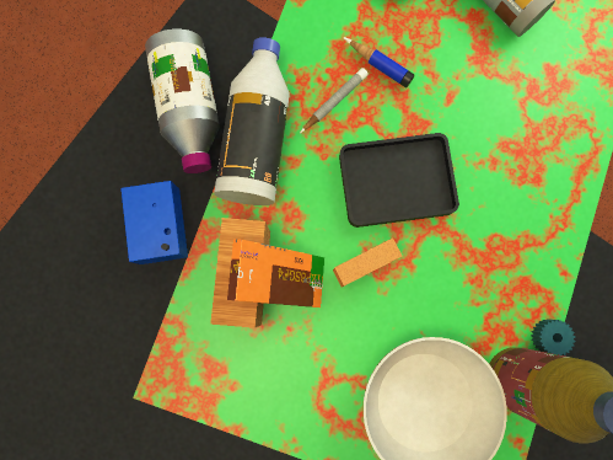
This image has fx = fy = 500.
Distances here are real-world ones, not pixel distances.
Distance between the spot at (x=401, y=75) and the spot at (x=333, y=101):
8 cm
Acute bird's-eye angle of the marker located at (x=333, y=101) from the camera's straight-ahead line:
46°
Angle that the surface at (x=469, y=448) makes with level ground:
61°
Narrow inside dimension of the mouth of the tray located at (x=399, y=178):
8 cm
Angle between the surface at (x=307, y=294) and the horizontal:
53°
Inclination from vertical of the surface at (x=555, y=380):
29°
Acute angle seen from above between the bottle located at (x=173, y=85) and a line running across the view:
78°
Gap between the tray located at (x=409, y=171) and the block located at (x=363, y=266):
2 cm
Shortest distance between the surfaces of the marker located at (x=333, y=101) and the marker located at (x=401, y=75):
1 cm
